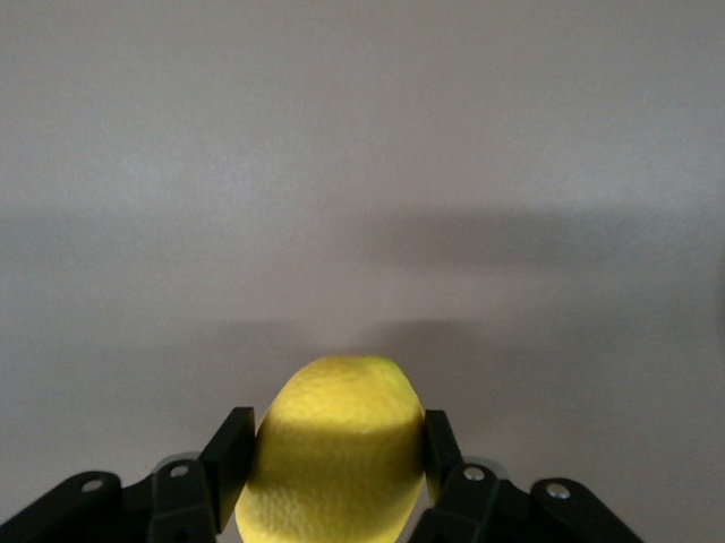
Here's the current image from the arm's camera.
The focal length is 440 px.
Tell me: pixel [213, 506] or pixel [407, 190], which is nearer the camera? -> pixel [213, 506]
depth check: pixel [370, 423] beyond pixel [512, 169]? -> No.
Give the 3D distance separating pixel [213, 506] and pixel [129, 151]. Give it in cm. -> 19.5
